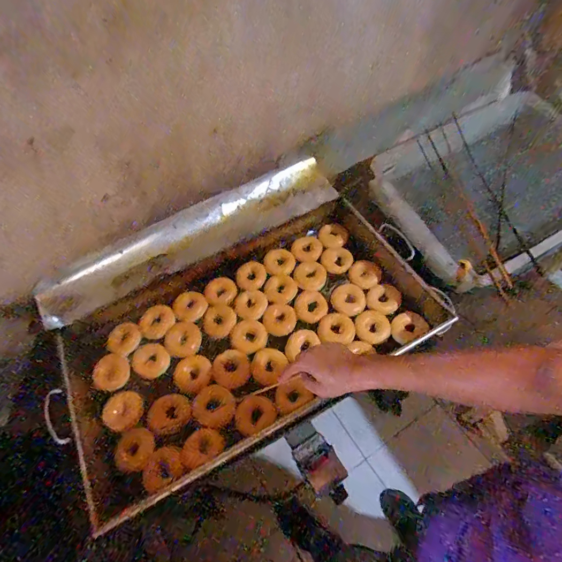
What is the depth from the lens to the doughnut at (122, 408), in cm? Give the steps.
Edge pixels: (102, 411), (143, 410)
Actual span across the view ≈ 9.6 cm
Apparent span = √((143 − 102)² + (411 − 410)²) = 41 px
Focal length ≈ 350 px
Depth = focal length × actual span / apparent span = 350 × 9.6 / 41 = 82.0 cm
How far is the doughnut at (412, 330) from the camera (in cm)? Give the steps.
Edge pixels: (391, 335), (424, 319)
Actual span across the view ≈ 9.3 cm
Apparent span = √((424 − 391)² + (335 − 319)²) = 37 px
Depth = focal length × actual span / apparent span = 350 × 9.3 / 37 = 88.0 cm
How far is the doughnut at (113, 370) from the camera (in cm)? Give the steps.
Edge pixels: (111, 353), (111, 392)
Actual span across the view ≈ 9.6 cm
Apparent span = 392 − 353 = 39 px
Depth = focal length × actual span / apparent span = 350 × 9.6 / 39 = 86.2 cm
